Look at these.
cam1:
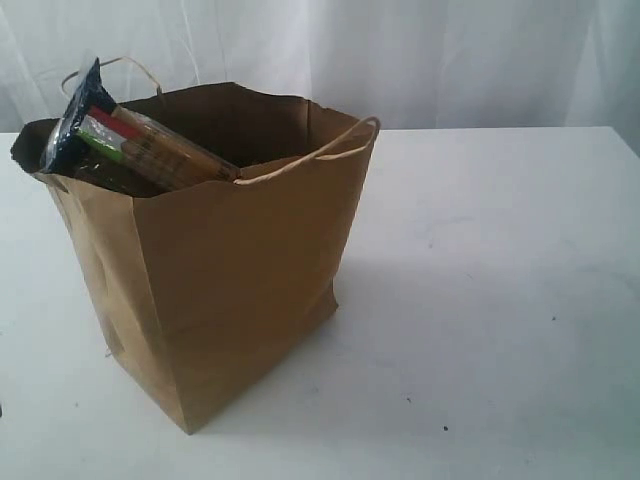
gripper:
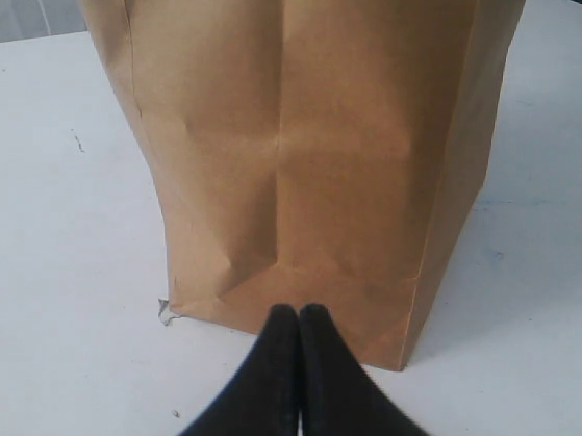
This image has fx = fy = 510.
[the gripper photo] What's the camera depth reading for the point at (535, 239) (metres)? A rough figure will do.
0.39m.
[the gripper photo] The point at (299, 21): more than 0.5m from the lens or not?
Nope.
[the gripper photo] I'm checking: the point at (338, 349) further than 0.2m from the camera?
Nope.
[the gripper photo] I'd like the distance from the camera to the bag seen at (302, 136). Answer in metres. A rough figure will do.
0.24m.
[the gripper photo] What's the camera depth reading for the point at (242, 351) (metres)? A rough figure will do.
0.29m.
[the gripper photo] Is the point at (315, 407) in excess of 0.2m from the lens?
Nope.
